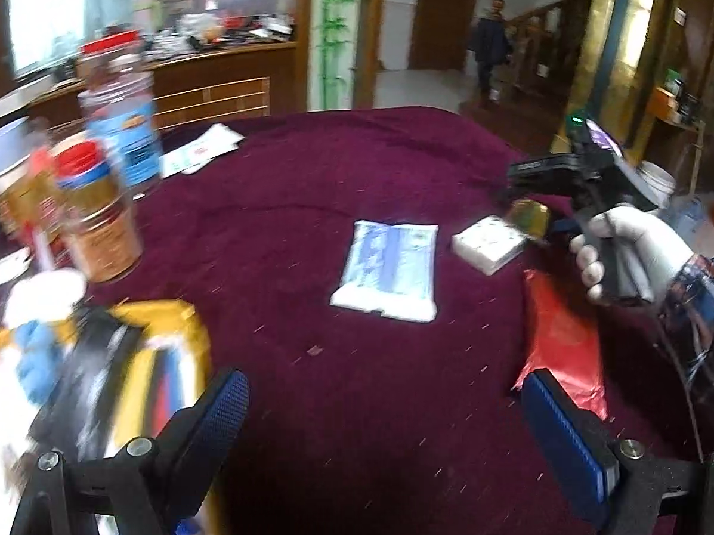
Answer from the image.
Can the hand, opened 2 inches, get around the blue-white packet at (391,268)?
No

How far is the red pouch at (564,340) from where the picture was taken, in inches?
Relative to the camera, the red pouch at (564,340) sits at a depth of 11.2 inches.

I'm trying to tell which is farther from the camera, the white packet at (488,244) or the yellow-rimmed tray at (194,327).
From the camera's viewpoint, the farther of the white packet at (488,244) and the yellow-rimmed tray at (194,327) is the white packet.

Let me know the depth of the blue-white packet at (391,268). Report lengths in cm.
The depth of the blue-white packet at (391,268) is 34.7 centimeters.

